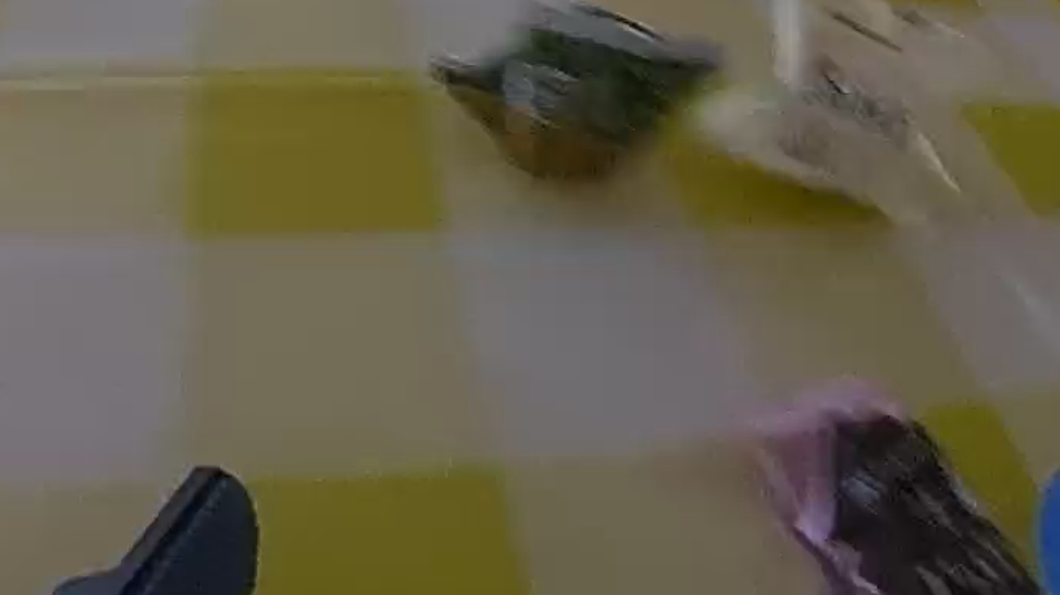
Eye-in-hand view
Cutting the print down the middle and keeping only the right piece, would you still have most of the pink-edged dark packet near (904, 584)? yes
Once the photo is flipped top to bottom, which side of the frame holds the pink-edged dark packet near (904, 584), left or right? right
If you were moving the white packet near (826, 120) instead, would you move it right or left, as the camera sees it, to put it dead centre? left
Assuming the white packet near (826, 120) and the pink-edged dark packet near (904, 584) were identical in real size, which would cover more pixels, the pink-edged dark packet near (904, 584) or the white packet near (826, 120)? the pink-edged dark packet
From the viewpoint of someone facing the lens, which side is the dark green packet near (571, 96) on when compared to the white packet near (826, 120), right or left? right
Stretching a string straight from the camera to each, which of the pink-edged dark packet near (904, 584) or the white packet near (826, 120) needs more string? the white packet
